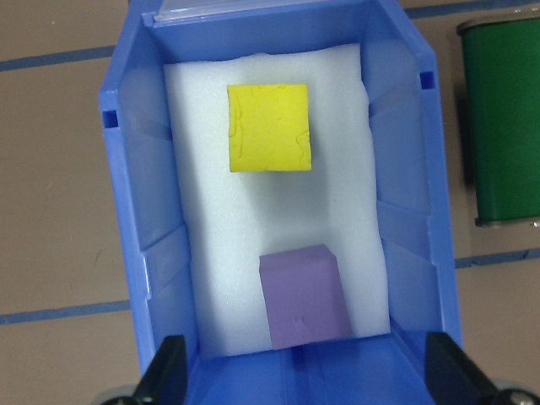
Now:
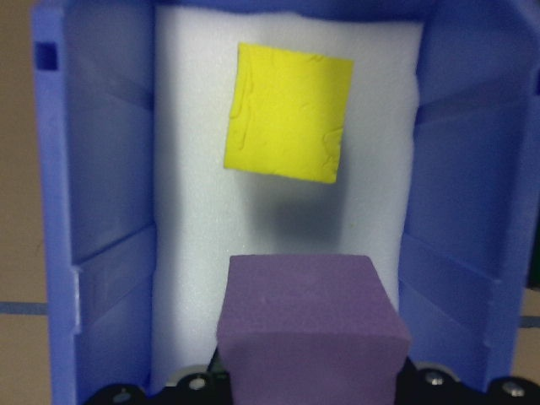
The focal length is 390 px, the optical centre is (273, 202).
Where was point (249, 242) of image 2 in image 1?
[259, 227]
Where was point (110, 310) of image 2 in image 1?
[168, 284]
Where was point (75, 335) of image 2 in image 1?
[148, 300]
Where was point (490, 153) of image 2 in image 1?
[410, 130]
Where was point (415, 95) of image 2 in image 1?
[364, 96]
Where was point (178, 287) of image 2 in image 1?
[211, 270]
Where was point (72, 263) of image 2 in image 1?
[140, 250]
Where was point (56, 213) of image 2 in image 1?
[127, 217]
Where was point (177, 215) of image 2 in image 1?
[202, 215]
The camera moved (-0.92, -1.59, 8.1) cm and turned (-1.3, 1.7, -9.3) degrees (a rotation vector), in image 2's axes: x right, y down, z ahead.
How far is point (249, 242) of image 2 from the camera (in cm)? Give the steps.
Same point in image 1: (259, 227)
Lens distortion: small
With the camera's turn undone = (259, 227) rotated by (1.3, -1.7, 9.3) degrees = (244, 215)
Disparity in y = 215 - 242 = -27 px
Pixels from centre = 215 - 202 = 13 px
Depth = (focal length · move down - pixels from centre · move ahead) / disparity = (390 · (-1.59) - 13 · 8.1) / (-27) = (-620.1 - 105.3) / (-27) = -725.4 / (-27) = 26.9 cm
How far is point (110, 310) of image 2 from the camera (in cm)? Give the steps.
Same point in image 1: (168, 284)
Lens distortion: small
With the camera's turn undone = (168, 284) rotated by (1.3, -1.7, 9.3) degrees = (145, 256)
Disparity in y = 256 - 310 = -54 px
Pixels from centre = 256 - 202 = 54 px
Depth = (focal length · move down - pixels from centre · move ahead) / disparity = (390 · (-1.59) - 54 · 8.1) / (-54) = (-620.1 - 437.4) / (-54) = -1057.5 / (-54) = 19.6 cm
